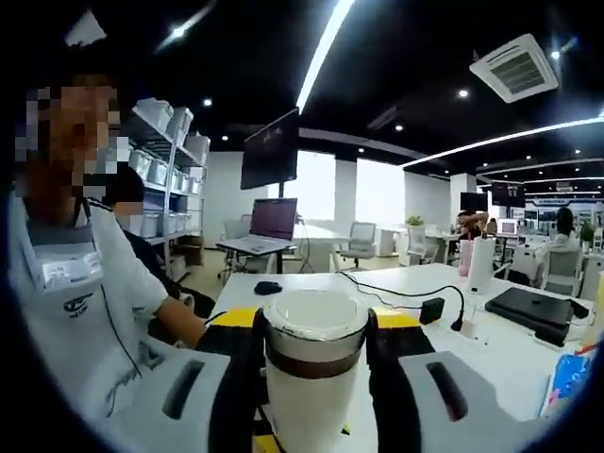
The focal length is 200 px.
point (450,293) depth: 58.7 centimeters
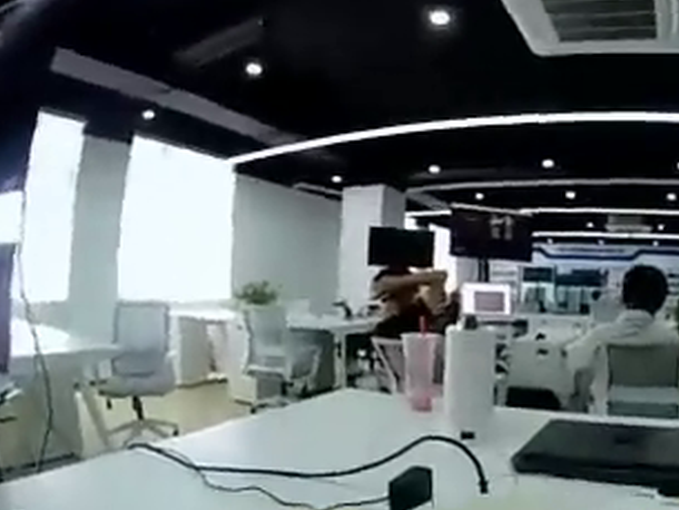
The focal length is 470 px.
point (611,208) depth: 482.1 centimeters
